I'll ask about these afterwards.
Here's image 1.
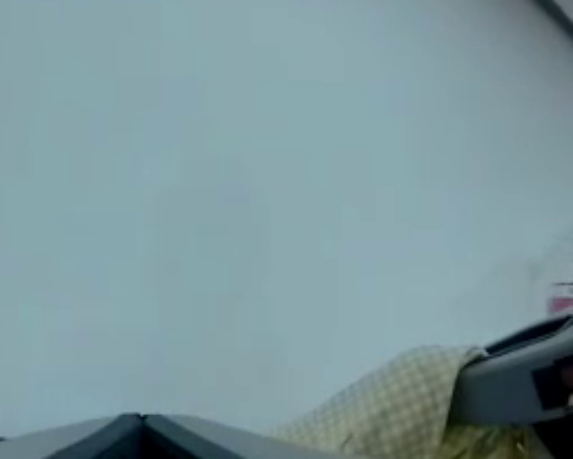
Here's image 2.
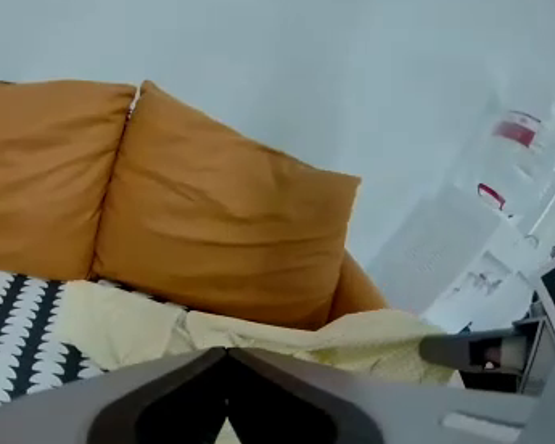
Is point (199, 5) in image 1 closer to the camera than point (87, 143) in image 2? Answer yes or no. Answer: No.
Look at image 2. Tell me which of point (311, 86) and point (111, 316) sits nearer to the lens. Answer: Point (111, 316).
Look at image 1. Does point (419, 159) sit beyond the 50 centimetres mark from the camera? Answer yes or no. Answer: Yes.
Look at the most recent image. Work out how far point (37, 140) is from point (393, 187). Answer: 96.3 centimetres.
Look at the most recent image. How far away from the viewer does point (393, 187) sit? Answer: 84.0 centimetres.
